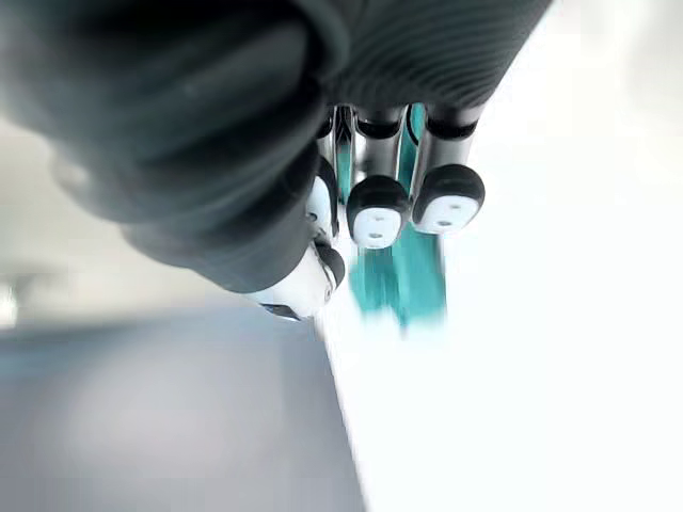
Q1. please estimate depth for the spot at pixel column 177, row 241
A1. 0.067 metres

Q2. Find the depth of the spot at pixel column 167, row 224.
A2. 0.063 metres

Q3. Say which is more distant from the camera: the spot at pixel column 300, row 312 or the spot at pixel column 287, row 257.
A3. The spot at pixel column 300, row 312

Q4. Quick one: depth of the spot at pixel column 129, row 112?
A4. 0.046 metres

